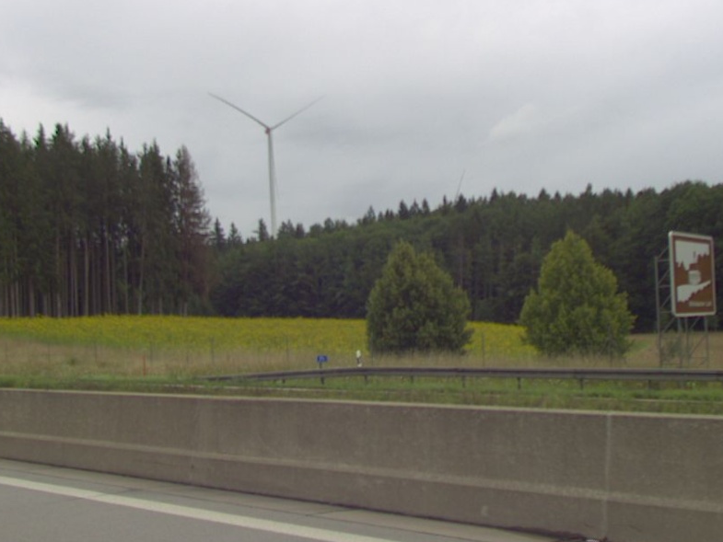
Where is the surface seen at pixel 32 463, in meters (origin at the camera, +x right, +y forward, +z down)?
(-4.52, 12.24, 2.57)

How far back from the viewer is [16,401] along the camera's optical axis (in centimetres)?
1277

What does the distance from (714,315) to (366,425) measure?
2356 cm

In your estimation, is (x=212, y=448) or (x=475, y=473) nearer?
(x=475, y=473)

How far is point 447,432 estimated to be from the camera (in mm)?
8137

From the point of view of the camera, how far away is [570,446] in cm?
738

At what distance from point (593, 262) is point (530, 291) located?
9.83 ft

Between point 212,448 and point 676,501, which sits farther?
point 212,448

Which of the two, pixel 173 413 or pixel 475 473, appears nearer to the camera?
pixel 475 473

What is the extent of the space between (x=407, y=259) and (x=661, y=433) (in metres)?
39.7

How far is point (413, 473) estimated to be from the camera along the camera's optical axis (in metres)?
8.27

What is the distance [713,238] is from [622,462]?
24.6 m

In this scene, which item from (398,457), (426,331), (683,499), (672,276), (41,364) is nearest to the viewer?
(683,499)

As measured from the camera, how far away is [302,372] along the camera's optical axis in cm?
3876

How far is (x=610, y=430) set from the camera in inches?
283

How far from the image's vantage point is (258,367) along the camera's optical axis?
41.1m

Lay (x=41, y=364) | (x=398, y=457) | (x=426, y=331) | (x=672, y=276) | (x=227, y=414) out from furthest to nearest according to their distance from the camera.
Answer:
(x=41, y=364) > (x=426, y=331) > (x=672, y=276) > (x=227, y=414) > (x=398, y=457)

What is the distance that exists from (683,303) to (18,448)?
2071 centimetres

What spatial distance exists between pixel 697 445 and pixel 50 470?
8034mm

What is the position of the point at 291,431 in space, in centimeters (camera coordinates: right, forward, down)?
(-73, 936, 161)

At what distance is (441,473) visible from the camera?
8106 mm

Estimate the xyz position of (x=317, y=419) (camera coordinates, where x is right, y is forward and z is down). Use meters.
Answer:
(-0.45, 9.12, 1.45)

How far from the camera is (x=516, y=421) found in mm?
7774
